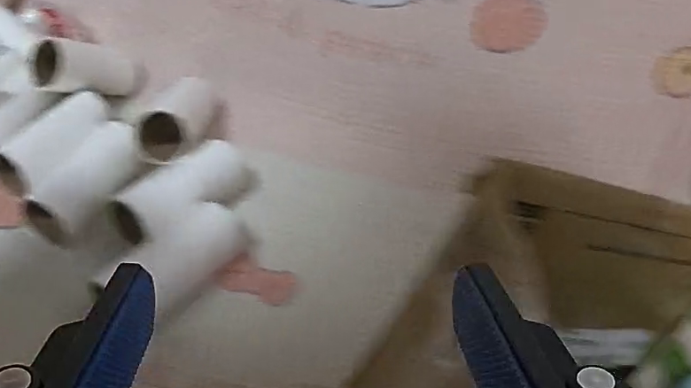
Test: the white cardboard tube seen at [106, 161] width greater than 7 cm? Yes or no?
no
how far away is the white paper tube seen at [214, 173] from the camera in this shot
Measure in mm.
I'd estimate 431 mm.
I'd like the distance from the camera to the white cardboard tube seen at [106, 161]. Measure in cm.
39.4 cm.
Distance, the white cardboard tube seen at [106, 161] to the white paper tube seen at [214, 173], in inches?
3.4 in or so.
